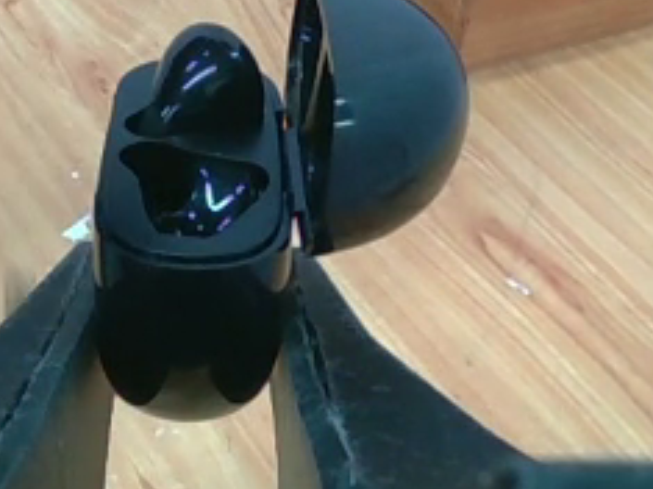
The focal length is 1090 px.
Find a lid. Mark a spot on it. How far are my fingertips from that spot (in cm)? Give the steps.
Where the fingertips would meet: pixel (195, 274), depth ≈ 14.9 cm
Lid: pixel (376, 76), depth ≈ 10.6 cm
Ahead = object depth - fingertip depth = 10.6 - 14.9 = -4.3 cm
Right of the fingertips ≈ 2.0 cm
Down from the fingertips ≈ -2.5 cm
Total distance = √(ahead² + right² + down²) = √((-4.3)² + 2.0² + (-2.5)²) = 5.4 cm
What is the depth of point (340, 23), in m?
0.11
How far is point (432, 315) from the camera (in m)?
0.38
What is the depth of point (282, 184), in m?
0.11
